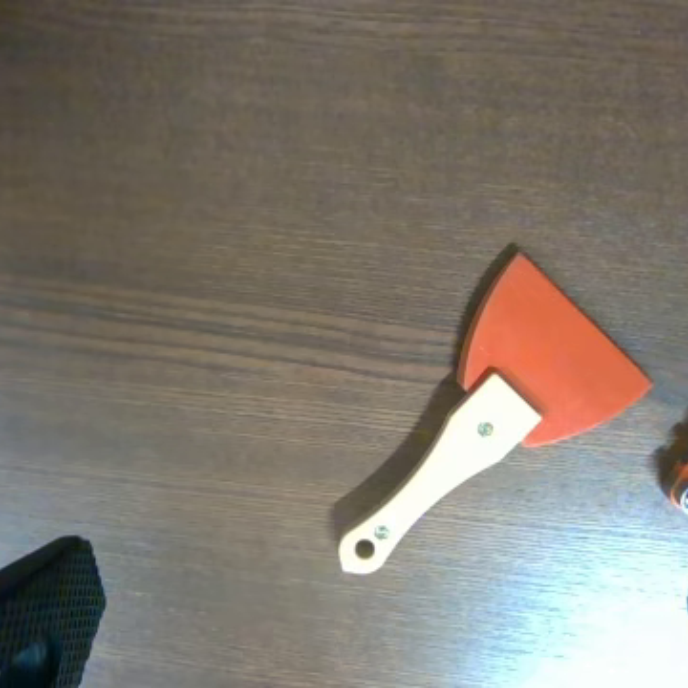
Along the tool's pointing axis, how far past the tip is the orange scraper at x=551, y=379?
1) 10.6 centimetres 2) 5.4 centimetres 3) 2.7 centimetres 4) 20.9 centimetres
4
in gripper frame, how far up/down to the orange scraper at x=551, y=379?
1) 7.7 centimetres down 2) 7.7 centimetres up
1
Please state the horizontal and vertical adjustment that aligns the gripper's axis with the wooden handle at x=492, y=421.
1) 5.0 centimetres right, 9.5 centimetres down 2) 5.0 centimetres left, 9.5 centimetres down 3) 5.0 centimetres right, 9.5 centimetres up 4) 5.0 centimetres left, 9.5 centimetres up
1
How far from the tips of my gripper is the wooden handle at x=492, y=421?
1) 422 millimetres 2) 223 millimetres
2
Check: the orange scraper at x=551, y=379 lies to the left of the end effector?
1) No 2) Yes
1
